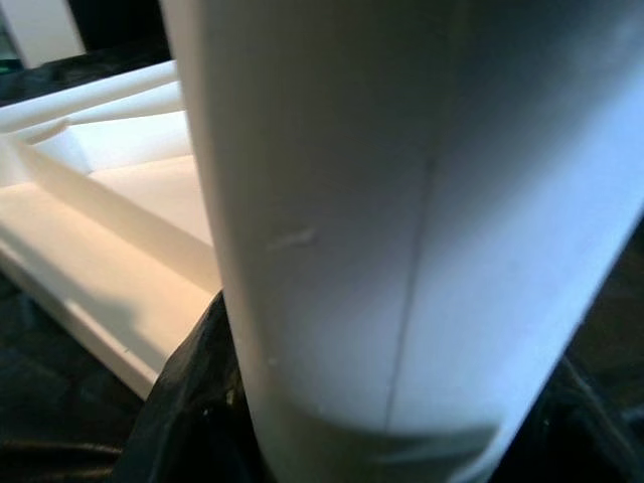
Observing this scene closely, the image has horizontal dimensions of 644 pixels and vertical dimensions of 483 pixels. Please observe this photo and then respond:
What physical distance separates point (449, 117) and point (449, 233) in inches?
0.56

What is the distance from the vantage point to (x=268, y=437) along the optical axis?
6.1 cm

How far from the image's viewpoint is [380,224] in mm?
50

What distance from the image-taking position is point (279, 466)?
62 millimetres

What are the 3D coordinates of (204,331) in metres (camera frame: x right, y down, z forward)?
(-0.019, 0.015, 0.066)

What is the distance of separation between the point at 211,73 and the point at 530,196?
0.042m

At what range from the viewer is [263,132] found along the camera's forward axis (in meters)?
0.050

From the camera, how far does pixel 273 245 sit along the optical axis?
2.20 inches

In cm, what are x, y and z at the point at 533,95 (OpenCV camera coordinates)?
(2.3, -1.6, 4.4)

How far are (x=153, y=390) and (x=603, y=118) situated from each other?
0.071 meters

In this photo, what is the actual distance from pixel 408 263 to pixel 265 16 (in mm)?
33

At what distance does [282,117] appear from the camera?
48 mm

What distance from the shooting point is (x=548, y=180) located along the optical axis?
0.159 ft

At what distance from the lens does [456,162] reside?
0.046 meters

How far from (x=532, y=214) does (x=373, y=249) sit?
20 mm

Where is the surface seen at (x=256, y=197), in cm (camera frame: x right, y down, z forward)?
(-0.9, -0.5, 5.4)

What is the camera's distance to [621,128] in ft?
0.158
